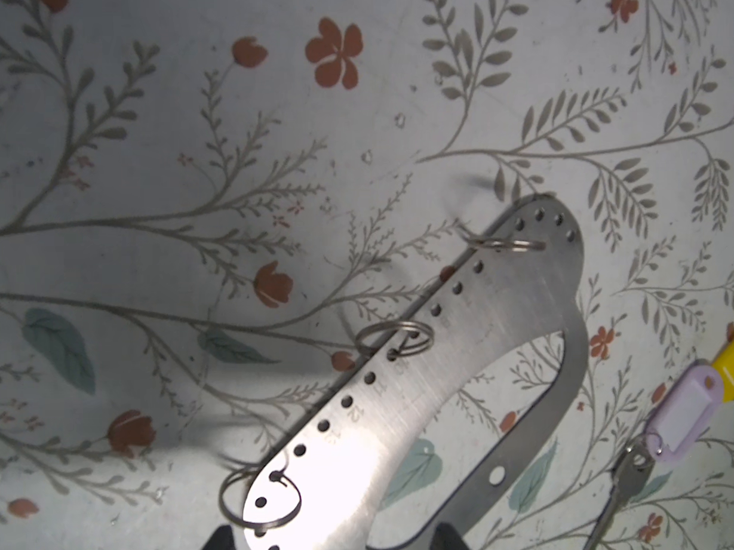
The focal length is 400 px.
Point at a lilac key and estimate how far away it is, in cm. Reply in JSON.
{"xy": [679, 420], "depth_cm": 18.2}
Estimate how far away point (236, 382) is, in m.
0.115
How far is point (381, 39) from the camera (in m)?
0.111
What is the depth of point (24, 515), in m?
0.103
